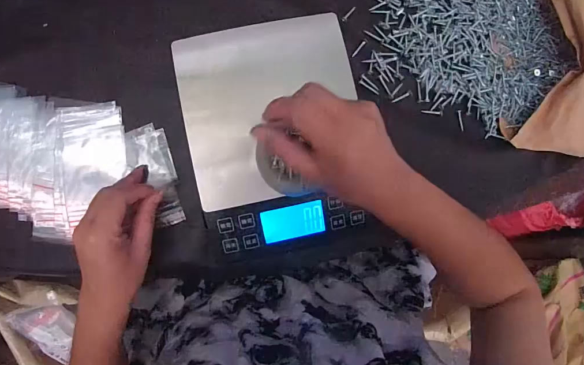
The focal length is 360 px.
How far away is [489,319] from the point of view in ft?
0.961

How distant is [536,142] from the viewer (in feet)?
1.144

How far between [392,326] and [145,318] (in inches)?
11.89

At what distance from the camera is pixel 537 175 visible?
1.325ft

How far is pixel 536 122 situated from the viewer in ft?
1.112

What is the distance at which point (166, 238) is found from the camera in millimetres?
349

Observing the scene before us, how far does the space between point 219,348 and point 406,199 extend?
201 millimetres

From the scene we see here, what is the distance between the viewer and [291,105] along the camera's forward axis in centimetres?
24.1

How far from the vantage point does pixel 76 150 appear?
31.5 centimetres

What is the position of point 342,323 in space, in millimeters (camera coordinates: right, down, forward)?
(50, 135, 319)

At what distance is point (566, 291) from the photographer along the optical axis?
0.552 m

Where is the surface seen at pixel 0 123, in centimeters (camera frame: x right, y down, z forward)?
(-32.5, -5.9, 29.5)

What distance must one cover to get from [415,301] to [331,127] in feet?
0.836

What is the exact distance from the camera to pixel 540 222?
583 mm

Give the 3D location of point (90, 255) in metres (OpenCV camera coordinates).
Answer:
(-0.156, 0.061, 0.242)
